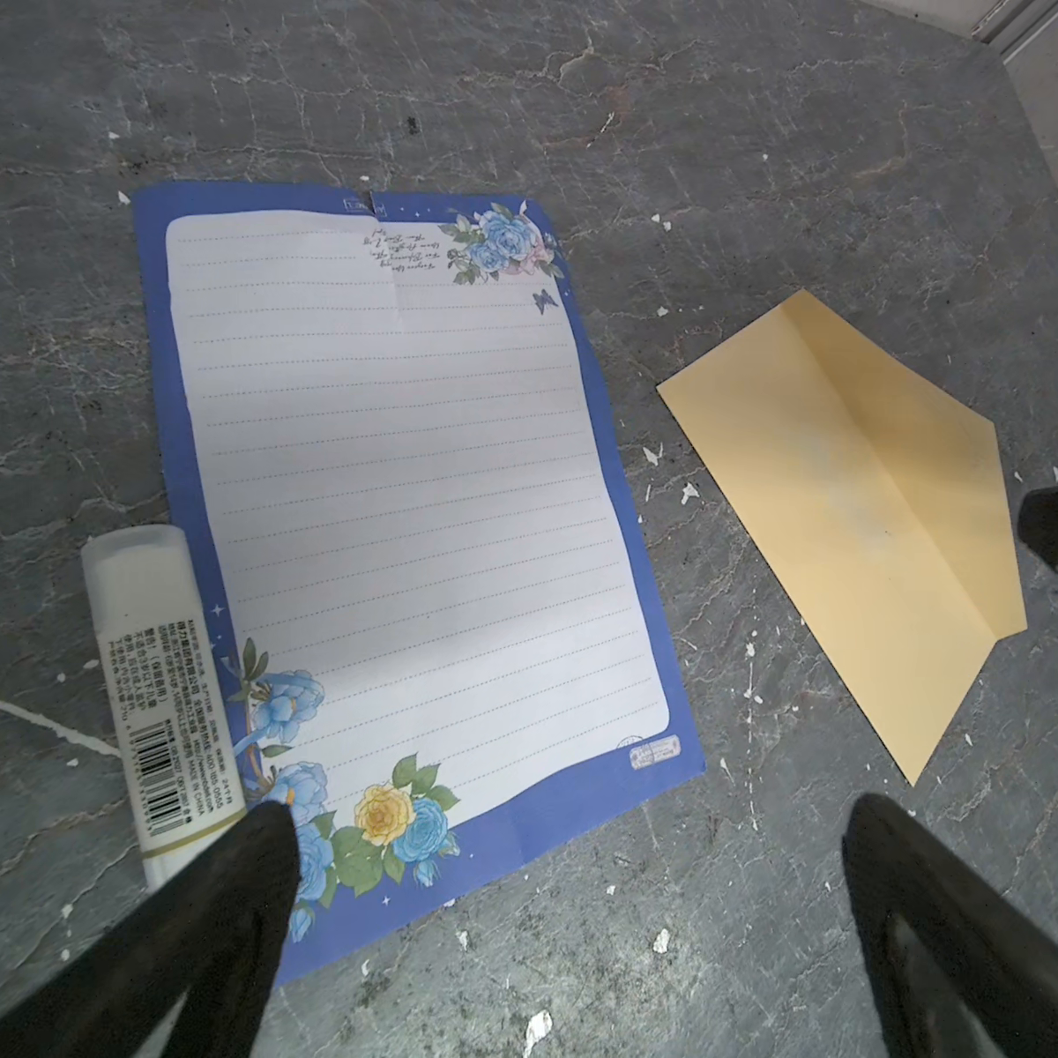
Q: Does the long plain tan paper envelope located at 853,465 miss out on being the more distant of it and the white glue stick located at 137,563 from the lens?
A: no
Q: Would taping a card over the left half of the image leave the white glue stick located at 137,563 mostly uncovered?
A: no
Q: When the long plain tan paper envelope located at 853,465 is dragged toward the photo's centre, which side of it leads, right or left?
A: left
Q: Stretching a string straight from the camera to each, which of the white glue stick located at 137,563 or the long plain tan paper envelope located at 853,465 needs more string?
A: the long plain tan paper envelope
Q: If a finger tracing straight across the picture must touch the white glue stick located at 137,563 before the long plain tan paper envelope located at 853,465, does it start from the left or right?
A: left
